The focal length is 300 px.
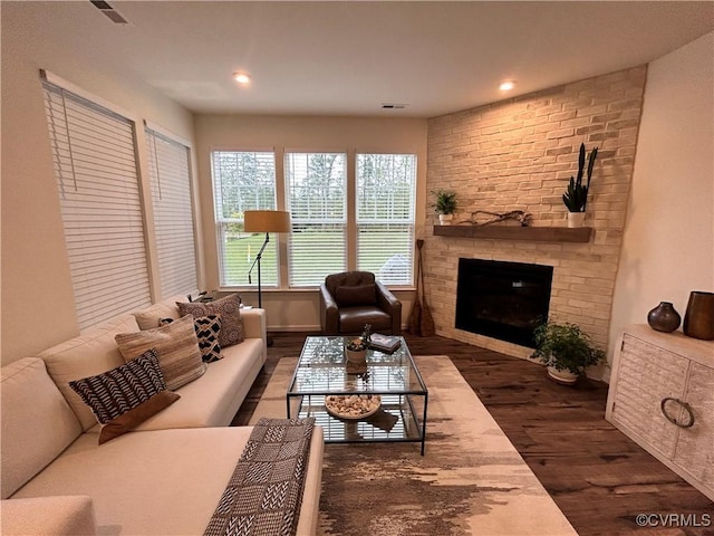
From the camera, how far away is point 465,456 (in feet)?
6.28

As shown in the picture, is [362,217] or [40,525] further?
[362,217]

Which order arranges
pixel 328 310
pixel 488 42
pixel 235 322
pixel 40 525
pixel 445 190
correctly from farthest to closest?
pixel 445 190 > pixel 328 310 > pixel 235 322 > pixel 488 42 > pixel 40 525

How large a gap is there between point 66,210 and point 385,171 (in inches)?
122

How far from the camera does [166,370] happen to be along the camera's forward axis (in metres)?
1.85

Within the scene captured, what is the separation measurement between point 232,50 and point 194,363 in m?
2.20

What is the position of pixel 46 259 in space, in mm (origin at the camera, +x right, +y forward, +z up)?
(-1784, 1750, 48)

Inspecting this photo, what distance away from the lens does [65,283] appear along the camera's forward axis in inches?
74.0

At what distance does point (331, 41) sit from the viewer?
2.07 m

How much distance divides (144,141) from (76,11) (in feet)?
3.51

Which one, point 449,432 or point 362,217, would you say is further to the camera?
point 362,217

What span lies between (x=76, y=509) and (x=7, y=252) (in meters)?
1.37

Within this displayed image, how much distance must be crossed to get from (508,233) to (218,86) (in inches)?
125

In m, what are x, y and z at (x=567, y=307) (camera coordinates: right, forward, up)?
(2.06, 2.98, -0.39)

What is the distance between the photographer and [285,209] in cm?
389

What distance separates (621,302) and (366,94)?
3016mm

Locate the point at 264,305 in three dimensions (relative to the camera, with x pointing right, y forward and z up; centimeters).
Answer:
(-123, 407, -50)

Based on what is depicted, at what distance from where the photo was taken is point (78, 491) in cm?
121

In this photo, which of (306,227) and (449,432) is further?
(306,227)

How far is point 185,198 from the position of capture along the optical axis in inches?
138

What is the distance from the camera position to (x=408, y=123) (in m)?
3.83

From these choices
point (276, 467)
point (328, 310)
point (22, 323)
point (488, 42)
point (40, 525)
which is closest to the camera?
point (40, 525)

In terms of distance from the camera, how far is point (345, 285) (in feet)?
12.6
